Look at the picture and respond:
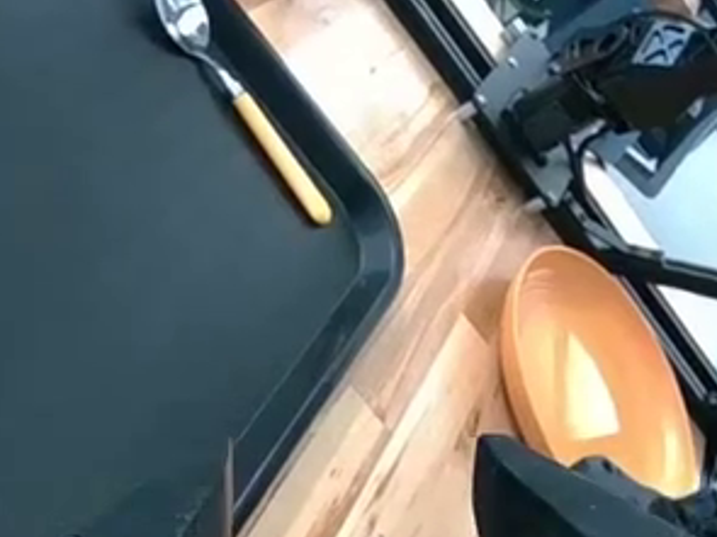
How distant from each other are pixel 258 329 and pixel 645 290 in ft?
1.66

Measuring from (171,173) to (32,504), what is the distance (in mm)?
208

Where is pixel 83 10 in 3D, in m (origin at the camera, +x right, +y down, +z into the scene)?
(-0.160, -0.149, 0.457)

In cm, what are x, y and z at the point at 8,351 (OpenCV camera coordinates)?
(-15.6, 3.7, 33.8)

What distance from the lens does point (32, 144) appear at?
394 millimetres

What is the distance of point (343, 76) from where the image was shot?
24.84 inches

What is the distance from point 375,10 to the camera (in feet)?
2.33

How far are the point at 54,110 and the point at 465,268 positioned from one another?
344 mm

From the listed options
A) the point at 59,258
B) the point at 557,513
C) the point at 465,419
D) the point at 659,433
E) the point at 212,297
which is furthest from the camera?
the point at 659,433

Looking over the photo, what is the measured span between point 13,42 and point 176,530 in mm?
404

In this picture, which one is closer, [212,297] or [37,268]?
[37,268]

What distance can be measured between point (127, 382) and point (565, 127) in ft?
1.62

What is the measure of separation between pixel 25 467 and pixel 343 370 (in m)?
0.19

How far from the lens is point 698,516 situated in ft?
1.25

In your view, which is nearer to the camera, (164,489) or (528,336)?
(164,489)

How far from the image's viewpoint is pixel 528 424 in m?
0.58

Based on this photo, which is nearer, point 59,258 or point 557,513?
point 557,513

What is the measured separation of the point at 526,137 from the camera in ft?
2.45

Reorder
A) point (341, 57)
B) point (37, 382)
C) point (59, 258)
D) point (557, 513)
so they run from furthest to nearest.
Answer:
point (341, 57), point (59, 258), point (37, 382), point (557, 513)

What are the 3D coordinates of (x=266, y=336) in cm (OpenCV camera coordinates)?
(-5.4, 4.0, 45.2)

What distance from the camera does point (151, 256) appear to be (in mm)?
418

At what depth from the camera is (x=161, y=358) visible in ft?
1.29

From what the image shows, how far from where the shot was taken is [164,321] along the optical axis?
405mm
